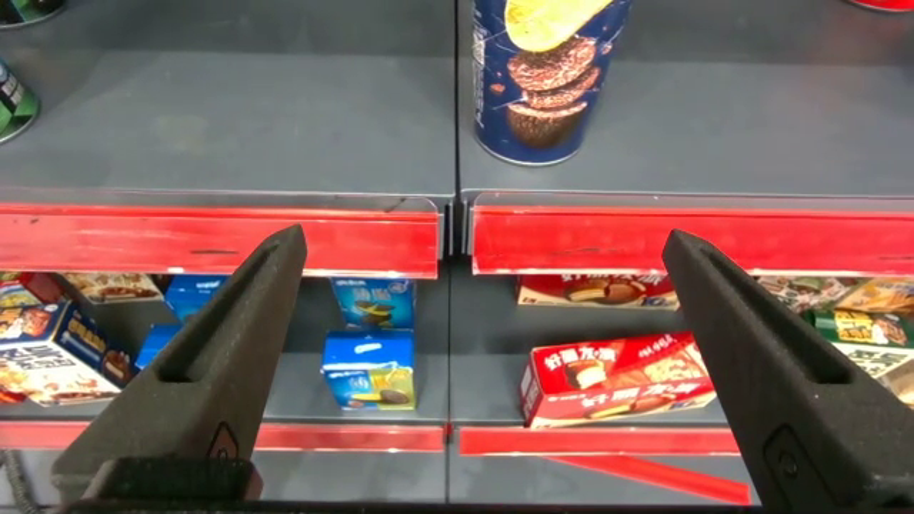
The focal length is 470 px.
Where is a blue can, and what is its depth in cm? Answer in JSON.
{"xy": [544, 40], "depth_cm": 23.3}
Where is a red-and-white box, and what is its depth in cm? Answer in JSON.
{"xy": [591, 380], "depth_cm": 50.9}
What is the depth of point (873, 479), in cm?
6.2
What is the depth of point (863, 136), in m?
0.295
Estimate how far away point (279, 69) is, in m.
0.333
